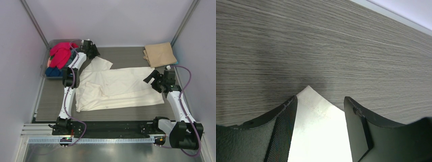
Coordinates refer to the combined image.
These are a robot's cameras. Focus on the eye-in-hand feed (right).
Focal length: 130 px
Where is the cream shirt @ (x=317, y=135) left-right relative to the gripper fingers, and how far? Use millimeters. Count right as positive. -6
